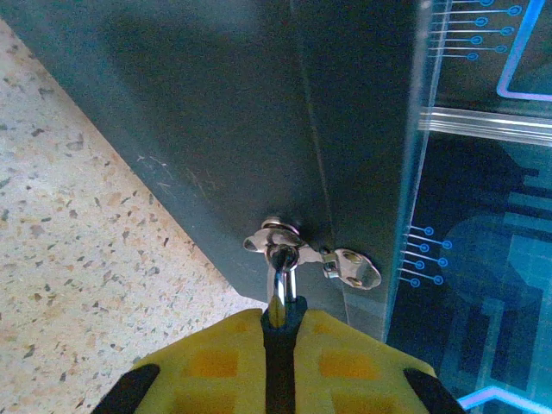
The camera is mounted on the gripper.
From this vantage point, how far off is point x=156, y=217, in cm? Close to 12.2 centimeters.
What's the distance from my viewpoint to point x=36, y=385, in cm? Depth: 9.6 centimeters.
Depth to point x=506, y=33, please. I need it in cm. About 52.3 centimeters from the camera.
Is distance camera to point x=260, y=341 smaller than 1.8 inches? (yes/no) no
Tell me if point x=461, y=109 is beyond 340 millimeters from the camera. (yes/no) yes
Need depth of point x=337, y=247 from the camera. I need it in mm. Roughly 81 millimeters from the viewpoint.
